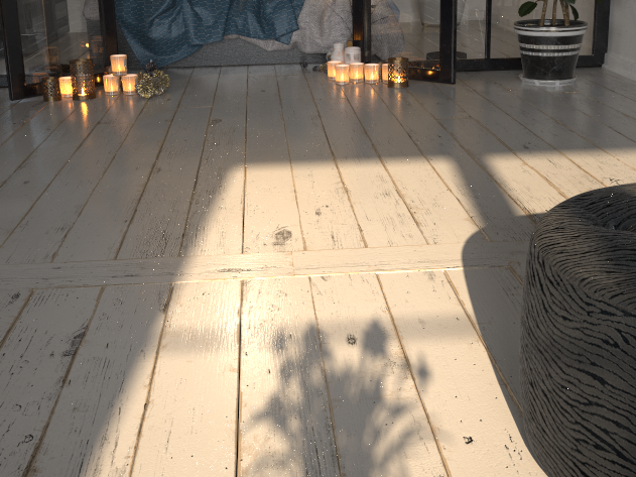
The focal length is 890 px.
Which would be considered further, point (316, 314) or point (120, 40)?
point (120, 40)

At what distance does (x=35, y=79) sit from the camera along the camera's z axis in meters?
4.33

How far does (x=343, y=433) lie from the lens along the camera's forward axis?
1456 millimetres

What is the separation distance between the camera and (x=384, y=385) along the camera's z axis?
5.24ft

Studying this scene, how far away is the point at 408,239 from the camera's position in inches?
90.8

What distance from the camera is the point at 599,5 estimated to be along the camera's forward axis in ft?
15.6

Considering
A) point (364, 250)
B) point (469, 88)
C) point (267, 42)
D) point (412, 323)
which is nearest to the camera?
point (412, 323)

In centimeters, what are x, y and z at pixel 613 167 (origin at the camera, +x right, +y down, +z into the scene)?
(97, -23, 291)

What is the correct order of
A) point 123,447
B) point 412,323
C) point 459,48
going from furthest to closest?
point 459,48, point 412,323, point 123,447

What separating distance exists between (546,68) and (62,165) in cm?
243

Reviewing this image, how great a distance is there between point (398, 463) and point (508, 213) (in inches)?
49.5

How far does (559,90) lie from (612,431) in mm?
3343

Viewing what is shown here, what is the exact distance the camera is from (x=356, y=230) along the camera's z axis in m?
2.39

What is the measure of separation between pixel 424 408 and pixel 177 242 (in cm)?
101

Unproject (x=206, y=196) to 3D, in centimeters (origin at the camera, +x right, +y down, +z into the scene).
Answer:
(-34, -13, 272)

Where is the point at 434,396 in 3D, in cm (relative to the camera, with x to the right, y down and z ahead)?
(20, 27, 156)

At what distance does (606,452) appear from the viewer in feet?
3.78

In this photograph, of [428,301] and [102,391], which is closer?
[102,391]

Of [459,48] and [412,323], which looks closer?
[412,323]

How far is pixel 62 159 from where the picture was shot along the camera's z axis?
3183 millimetres

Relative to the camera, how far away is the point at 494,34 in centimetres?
477

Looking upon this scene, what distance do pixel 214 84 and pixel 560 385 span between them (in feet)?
12.0

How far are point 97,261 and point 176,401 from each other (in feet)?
2.43
